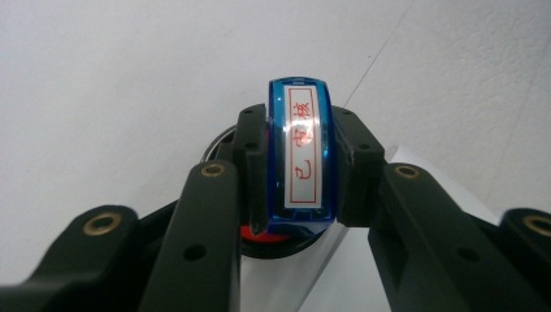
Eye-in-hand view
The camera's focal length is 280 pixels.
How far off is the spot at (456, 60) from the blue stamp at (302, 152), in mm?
Estimated: 150 millimetres.

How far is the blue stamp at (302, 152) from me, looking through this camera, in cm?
Maybe 10 centimetres.

